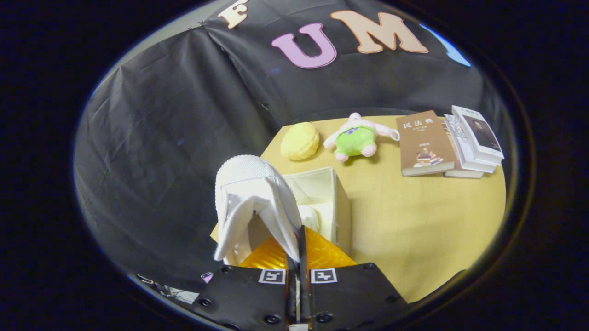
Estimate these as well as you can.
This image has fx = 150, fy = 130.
When the point at (349, 269) and the point at (217, 108) are compared by camera distance, the farther is the point at (217, 108).
Weighing the point at (380, 85) against the yellow table @ (414, 230) for camera distance, the nearer is the yellow table @ (414, 230).
Looking through the camera, the point at (391, 254) is about 9.5 in away.
Relative to the camera, the point at (178, 129) sits at a depth of 22.1 in.
Given the point at (313, 174) and the point at (262, 117), the farther one from the lens is the point at (262, 117).
The 3D distance between the point at (178, 129) and the yellow table @ (414, 230) comes to 40.4 in.
